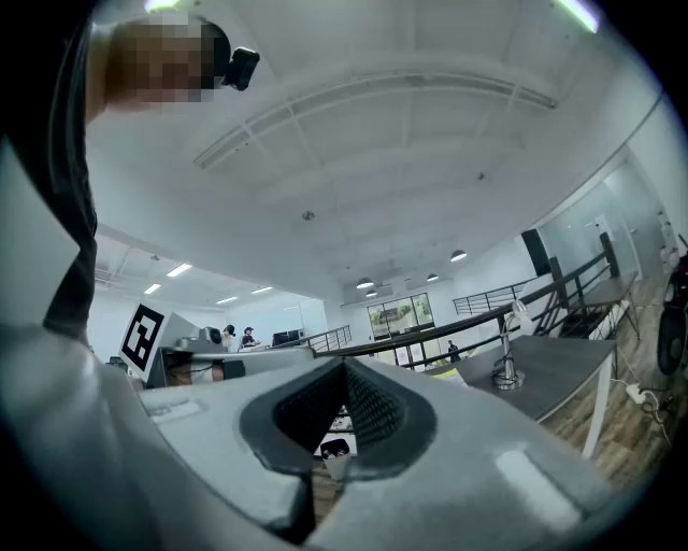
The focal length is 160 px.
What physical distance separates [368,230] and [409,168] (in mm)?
2121

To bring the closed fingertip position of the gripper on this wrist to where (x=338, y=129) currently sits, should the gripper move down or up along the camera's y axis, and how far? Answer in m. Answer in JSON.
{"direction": "up", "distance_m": 2.077}

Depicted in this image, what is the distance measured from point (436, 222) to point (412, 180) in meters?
2.211

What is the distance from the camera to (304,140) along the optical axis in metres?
1.857

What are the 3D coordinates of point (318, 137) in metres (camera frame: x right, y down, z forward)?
(-0.381, -1.943, 1.863)

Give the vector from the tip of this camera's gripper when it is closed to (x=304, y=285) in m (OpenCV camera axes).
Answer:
(-1.090, 0.231, 4.141)

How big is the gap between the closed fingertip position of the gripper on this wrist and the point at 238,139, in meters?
2.385

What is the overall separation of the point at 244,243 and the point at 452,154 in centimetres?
411.1

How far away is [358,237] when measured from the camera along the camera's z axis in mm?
4761

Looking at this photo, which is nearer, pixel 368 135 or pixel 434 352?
pixel 368 135

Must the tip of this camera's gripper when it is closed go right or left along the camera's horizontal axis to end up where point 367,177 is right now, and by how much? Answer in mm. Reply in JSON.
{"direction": "right", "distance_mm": 409}

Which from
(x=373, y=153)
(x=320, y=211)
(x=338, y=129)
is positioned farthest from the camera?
(x=320, y=211)

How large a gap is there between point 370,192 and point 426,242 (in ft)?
11.907

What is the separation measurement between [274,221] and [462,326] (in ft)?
11.632

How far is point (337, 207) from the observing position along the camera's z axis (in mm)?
3412

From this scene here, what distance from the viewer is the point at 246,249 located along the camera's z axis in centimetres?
247.2

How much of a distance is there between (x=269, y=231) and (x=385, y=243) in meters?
3.742

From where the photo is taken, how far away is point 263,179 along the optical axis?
2282 mm

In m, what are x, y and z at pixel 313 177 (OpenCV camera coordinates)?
(-0.563, -1.705, 2.538)

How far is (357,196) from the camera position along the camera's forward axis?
3217 mm

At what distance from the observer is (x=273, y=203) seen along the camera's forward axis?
287.0 cm

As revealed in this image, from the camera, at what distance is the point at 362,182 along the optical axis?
9.431ft

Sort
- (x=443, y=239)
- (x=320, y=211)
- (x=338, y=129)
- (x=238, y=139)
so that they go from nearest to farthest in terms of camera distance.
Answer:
1. (x=238, y=139)
2. (x=338, y=129)
3. (x=320, y=211)
4. (x=443, y=239)

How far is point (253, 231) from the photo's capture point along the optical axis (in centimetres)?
261.1

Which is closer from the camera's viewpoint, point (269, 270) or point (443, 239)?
point (269, 270)

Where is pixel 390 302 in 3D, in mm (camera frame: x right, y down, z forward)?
(2057, 1274, 7197)
